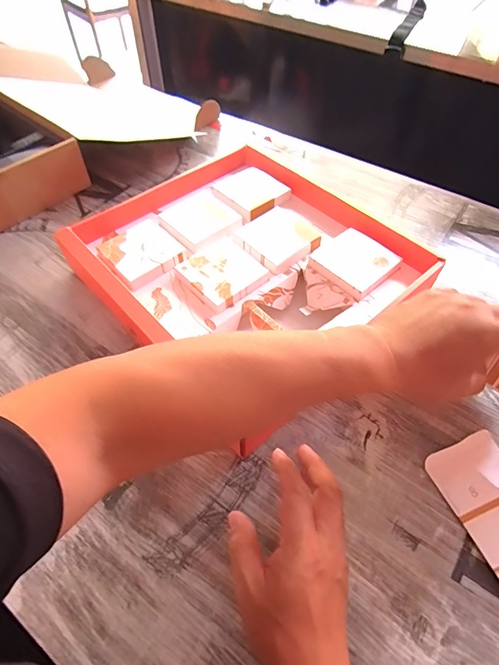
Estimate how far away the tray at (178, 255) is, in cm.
53.3
